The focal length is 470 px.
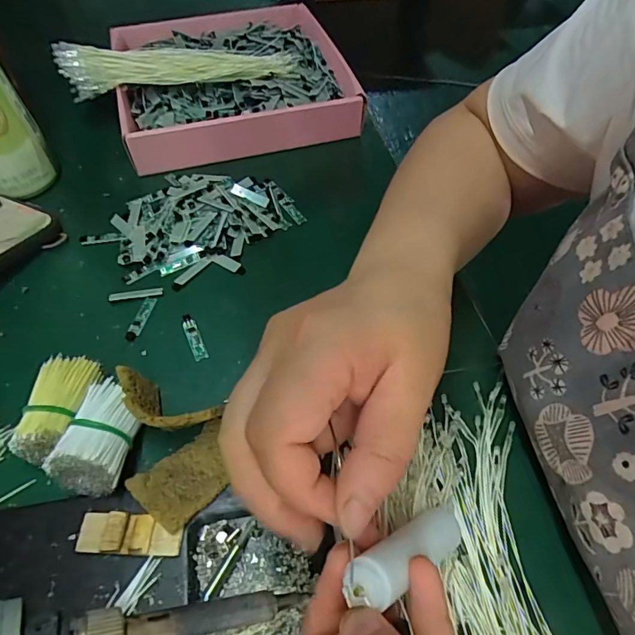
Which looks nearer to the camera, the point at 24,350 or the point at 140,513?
the point at 140,513

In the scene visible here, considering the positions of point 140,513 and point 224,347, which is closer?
point 140,513

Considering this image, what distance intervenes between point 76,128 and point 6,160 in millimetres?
83

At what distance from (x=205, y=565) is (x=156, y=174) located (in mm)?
325

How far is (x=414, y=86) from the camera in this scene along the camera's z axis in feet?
7.205

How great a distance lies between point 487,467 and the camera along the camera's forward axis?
25.7 centimetres

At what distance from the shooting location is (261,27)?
20.78 inches

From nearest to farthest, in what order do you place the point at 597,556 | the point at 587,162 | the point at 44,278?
1. the point at 597,556
2. the point at 587,162
3. the point at 44,278

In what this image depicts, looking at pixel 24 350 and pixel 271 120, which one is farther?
pixel 271 120

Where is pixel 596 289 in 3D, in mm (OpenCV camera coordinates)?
(128, -13, 214)

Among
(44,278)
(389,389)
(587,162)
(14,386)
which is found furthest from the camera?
(44,278)

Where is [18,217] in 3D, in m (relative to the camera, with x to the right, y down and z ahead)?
(-0.234, -0.078, 0.367)

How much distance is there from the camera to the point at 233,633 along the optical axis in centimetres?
20.7

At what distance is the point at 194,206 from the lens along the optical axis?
0.377 metres

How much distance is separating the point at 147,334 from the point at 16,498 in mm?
117

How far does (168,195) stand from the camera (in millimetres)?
391

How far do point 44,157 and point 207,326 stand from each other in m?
0.222

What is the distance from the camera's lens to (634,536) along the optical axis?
7.36 inches

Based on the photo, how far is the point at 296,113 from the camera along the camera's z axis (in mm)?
410

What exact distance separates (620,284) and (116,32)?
542mm

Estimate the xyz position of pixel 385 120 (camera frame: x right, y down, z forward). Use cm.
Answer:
(29.1, -83.9, 199.6)

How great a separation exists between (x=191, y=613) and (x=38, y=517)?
0.156 metres

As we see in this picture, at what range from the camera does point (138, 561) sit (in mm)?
225
